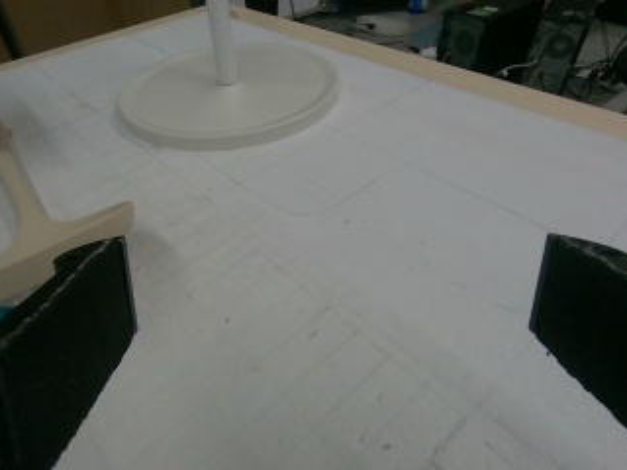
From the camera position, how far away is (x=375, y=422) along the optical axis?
17.5 cm

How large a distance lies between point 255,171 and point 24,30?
1.656m

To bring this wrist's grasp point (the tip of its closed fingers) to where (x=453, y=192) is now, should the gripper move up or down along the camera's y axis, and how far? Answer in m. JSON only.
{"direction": "up", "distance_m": 0.034}

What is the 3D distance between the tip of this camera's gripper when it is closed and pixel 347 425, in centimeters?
9.5

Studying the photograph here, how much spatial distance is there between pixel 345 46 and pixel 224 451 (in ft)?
1.510

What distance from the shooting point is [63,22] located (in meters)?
1.506

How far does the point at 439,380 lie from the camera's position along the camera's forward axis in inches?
7.41

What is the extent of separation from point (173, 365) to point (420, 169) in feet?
0.685

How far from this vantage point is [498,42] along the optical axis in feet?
5.016

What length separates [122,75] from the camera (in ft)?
1.499

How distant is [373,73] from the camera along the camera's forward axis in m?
0.434

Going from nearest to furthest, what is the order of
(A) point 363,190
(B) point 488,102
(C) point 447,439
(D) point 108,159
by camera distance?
(C) point 447,439
(A) point 363,190
(D) point 108,159
(B) point 488,102

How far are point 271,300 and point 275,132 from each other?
0.165 m

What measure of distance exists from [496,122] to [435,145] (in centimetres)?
6.4

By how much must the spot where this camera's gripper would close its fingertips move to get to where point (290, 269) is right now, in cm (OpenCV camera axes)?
(-1.4, 1.3, 12.5)

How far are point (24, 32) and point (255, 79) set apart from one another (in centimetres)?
154.1

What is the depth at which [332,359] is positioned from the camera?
0.196 metres

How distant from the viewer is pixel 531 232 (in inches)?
10.08

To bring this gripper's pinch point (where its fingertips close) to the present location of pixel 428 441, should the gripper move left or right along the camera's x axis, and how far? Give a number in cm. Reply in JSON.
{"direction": "right", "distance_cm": 4.3}

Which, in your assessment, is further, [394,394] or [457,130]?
[457,130]

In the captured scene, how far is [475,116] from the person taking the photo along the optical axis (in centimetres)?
36.1

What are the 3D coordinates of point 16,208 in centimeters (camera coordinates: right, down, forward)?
(-20.0, -1.8, 27.3)

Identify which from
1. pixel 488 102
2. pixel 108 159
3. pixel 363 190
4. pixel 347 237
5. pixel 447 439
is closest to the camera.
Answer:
pixel 447 439

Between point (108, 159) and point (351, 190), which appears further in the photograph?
point (108, 159)

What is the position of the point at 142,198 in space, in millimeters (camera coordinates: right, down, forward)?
(-119, -25, 288)

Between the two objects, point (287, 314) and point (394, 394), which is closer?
point (394, 394)

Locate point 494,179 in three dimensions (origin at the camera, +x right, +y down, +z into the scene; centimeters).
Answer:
(12.2, -3.8, 29.6)
